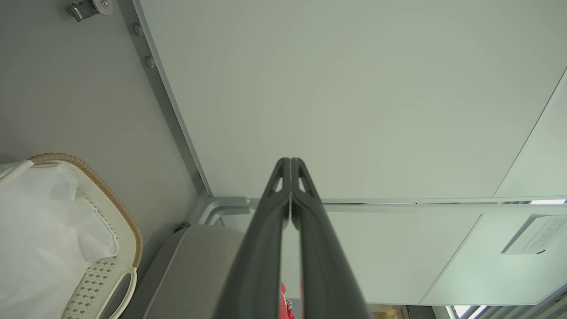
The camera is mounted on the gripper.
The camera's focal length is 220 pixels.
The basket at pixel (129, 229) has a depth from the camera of 43.0 cm.
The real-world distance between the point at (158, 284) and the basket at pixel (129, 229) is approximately 26.2 cm.
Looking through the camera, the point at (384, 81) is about 58.6 cm away.
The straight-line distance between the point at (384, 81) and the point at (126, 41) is 72.0 cm.
